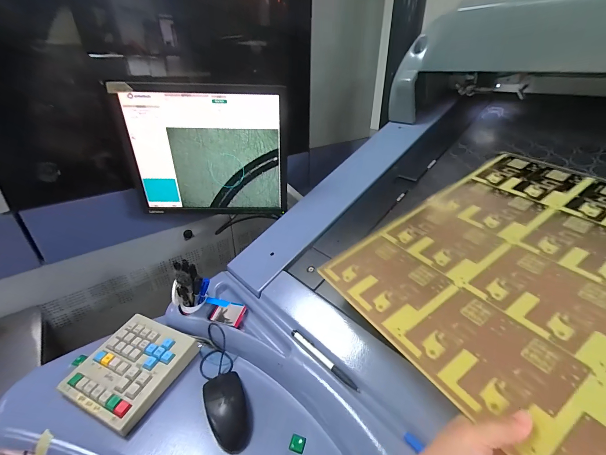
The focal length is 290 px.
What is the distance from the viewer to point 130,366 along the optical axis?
0.48m

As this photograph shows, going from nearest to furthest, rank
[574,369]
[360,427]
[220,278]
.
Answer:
[574,369] → [360,427] → [220,278]

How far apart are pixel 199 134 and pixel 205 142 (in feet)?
0.06

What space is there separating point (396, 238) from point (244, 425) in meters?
0.36

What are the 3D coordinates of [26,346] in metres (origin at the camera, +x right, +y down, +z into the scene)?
(-0.811, 0.347, 0.838)

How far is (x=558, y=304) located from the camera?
0.34 metres

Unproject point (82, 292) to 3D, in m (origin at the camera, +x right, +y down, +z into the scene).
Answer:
(-0.670, 0.198, 0.870)

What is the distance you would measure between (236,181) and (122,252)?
1.663 ft

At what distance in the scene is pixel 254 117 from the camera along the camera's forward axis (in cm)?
65.1

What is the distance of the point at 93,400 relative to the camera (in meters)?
0.44

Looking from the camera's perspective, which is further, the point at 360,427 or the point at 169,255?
the point at 169,255

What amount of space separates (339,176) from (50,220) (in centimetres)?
78.1

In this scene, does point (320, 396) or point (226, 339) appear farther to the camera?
point (226, 339)

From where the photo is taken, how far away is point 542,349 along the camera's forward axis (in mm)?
307

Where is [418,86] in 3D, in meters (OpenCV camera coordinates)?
(0.304, -0.372, 0.754)

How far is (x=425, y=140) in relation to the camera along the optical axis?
74.9 centimetres

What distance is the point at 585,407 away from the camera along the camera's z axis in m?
0.26

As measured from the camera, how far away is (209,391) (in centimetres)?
44.8

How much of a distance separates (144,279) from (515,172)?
1106mm

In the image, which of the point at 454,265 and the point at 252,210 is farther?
the point at 252,210

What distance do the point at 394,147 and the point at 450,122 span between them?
6.18 inches

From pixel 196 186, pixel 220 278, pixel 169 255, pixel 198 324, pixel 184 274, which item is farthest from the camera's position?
pixel 169 255

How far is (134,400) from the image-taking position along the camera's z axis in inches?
17.43
